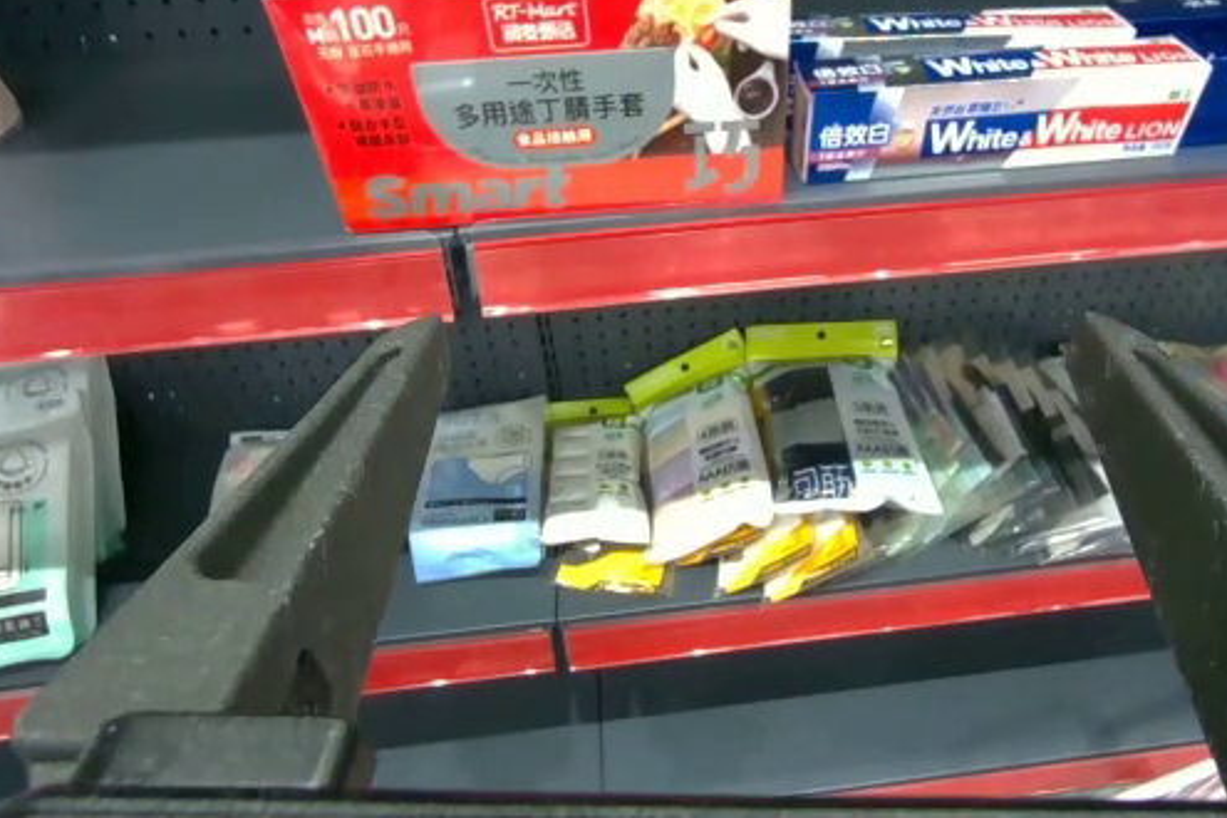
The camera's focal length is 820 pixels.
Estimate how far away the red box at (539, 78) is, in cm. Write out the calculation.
Physical span ≈ 22.6 cm
Endpoints: (300, 96), (785, 60)
Span in the image = sqrt((785 - 300)^2 + (96 - 60)^2) = 486 px
Depth = focal length * physical span / span in the image = 820 * 22.6 / 486 = 38.1 cm
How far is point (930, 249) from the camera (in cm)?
44.0
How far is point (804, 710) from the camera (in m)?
1.000
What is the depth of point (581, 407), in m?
0.838
